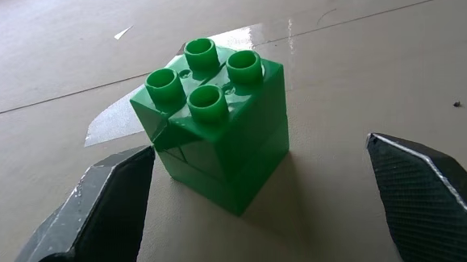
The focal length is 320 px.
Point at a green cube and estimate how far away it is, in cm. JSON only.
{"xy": [210, 110], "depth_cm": 7.6}
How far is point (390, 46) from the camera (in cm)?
14.4
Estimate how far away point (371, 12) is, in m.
0.166
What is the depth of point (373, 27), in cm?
15.7
